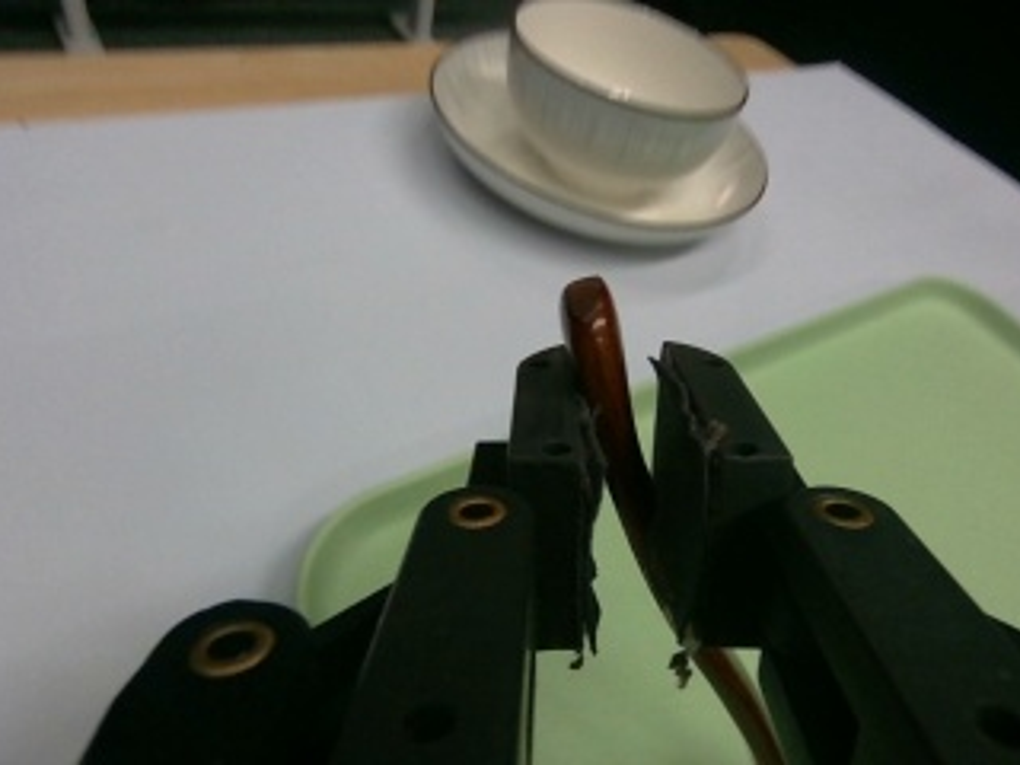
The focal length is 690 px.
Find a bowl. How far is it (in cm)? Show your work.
Location: (635, 71)
Edges: (511, 98), (744, 98)
Apparent size = 744 - 511 = 233 px
True size: about 11.1 cm
Distance from the camera = focal length * true size / apparent size = 690 * 11.1 / 233 = 32.9 cm
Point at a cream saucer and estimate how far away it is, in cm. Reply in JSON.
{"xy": [706, 199], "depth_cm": 35.7}
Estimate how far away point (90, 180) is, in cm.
27.6
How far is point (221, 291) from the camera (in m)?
0.26
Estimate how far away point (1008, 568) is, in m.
0.27
